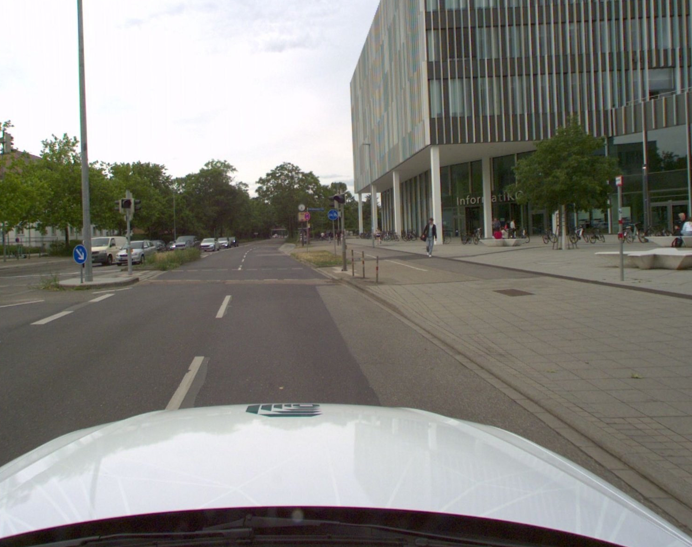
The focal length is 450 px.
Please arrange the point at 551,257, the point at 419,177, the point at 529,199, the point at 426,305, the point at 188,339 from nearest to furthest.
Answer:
the point at 188,339, the point at 426,305, the point at 551,257, the point at 529,199, the point at 419,177

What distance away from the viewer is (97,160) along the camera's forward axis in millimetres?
45659

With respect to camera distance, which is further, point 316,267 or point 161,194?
point 161,194

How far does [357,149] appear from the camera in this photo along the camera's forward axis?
75.4 m

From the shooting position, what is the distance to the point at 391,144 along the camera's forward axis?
1971 inches

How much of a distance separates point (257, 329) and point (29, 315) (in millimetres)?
5206

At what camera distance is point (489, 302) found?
9.39 metres

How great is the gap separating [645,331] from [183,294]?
9795 mm

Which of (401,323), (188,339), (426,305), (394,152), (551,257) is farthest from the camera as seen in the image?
(394,152)

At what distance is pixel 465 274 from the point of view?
1445 cm

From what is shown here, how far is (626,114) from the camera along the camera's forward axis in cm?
3793

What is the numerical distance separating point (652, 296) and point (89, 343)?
9.55 m

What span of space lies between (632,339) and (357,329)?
3.57m

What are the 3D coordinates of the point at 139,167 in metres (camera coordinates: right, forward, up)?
(-33.39, 66.96, 16.69)

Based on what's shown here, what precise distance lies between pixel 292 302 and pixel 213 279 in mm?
6826

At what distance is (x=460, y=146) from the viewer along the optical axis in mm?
39136

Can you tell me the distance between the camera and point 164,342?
253 inches

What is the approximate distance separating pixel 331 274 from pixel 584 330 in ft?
37.3

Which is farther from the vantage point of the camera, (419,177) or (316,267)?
(419,177)

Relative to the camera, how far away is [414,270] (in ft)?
55.7

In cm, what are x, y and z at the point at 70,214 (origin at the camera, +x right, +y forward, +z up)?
(-2646, 3928, 548)

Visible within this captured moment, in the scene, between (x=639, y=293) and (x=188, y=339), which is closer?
(x=188, y=339)

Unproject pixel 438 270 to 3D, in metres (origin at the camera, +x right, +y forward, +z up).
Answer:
(3.04, 16.39, 0.17)
